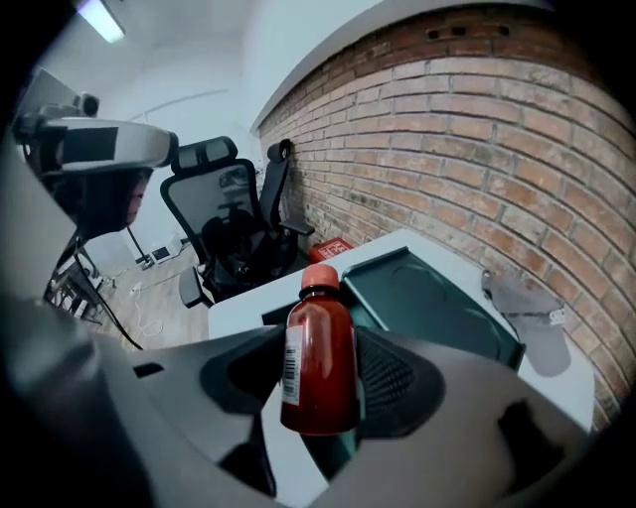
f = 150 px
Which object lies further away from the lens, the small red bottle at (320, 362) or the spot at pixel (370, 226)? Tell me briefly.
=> The spot at pixel (370, 226) is further away.
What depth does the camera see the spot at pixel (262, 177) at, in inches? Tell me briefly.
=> Somewhere near 61.5 in.
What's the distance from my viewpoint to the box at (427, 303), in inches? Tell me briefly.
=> 6.6 in or so.
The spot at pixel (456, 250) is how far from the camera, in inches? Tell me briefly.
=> It's 13.8 in away.
